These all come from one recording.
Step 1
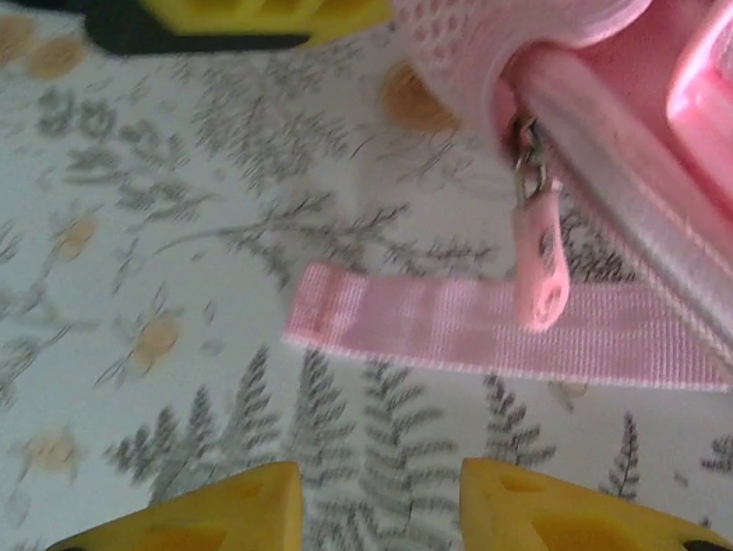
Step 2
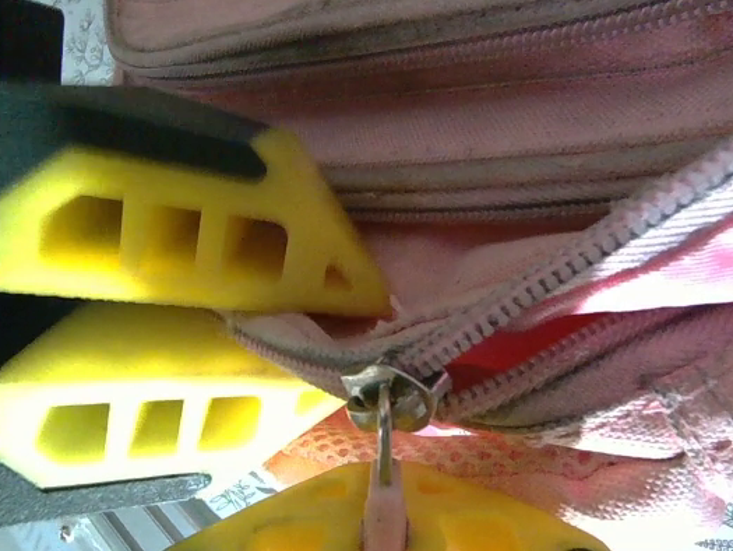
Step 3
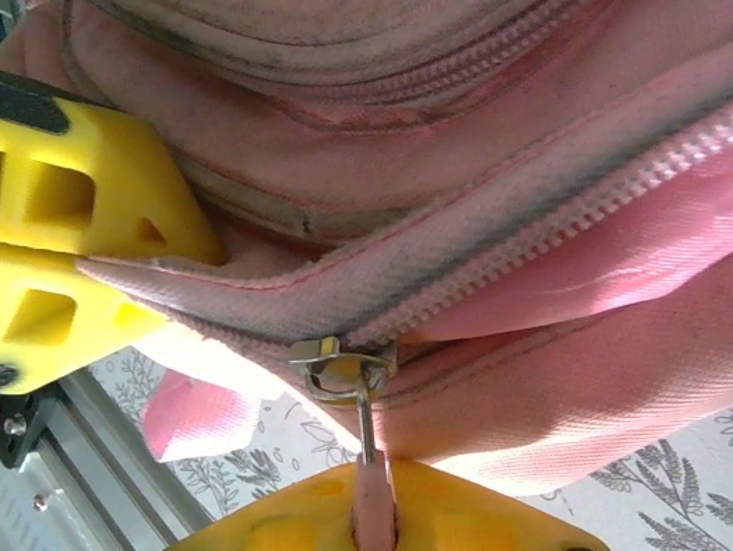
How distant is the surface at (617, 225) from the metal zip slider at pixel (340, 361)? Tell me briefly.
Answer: Around 2.0 inches, point to point.
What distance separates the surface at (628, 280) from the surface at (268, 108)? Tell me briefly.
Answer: About 3.2 inches.
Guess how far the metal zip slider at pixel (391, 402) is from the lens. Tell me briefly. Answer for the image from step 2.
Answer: Around 3.1 inches.
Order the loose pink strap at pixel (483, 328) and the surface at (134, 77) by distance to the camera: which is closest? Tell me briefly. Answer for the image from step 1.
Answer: The loose pink strap at pixel (483, 328) sits closer.
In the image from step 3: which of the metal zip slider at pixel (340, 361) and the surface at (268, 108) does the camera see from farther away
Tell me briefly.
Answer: My answer is the surface at (268, 108).
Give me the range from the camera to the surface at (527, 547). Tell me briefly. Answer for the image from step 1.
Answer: Estimated at 2.5 inches.
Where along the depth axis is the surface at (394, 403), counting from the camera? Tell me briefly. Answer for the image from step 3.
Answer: About 4.0 inches from the camera.
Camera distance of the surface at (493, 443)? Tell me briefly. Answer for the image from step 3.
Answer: It's about 4.1 inches away.
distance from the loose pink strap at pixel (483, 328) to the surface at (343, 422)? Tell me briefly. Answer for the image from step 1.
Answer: Close to 1.9 inches.
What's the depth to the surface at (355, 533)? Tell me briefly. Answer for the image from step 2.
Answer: It's roughly 2.7 inches from the lens.
